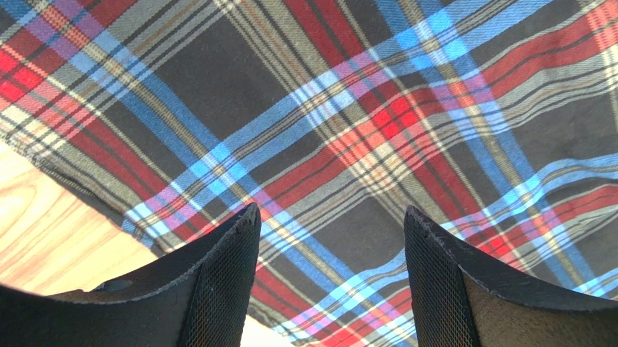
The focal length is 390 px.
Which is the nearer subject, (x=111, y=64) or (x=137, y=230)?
(x=111, y=64)

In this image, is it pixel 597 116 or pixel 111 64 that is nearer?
pixel 111 64

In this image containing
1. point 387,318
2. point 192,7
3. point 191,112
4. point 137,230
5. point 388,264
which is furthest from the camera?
point 387,318

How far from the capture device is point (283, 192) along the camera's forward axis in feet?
0.67

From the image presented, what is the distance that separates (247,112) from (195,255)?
9.8cm

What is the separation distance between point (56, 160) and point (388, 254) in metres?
0.18

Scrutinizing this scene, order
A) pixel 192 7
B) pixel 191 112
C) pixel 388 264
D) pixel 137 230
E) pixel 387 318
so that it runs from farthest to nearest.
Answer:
pixel 387 318 > pixel 388 264 > pixel 137 230 > pixel 191 112 > pixel 192 7

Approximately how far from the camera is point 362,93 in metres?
0.18

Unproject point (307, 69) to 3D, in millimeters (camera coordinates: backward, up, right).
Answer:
(-174, 47, -1)

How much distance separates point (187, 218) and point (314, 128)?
0.08 meters

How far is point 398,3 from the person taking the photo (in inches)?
6.35

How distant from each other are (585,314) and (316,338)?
241 mm

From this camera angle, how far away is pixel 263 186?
0.20 metres

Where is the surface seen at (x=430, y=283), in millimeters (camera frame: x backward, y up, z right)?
(-104, -30, 33)

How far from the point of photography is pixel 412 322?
0.26m

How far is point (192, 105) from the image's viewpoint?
17.8 cm

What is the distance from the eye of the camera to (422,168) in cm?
20.2

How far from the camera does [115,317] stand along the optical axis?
53mm

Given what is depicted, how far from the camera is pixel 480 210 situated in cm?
21.9

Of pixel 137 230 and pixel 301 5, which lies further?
pixel 137 230

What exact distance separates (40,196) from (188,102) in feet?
0.29

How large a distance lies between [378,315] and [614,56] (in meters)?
0.20

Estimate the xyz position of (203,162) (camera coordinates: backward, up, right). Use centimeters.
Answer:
(-19.2, 0.6, -5.1)
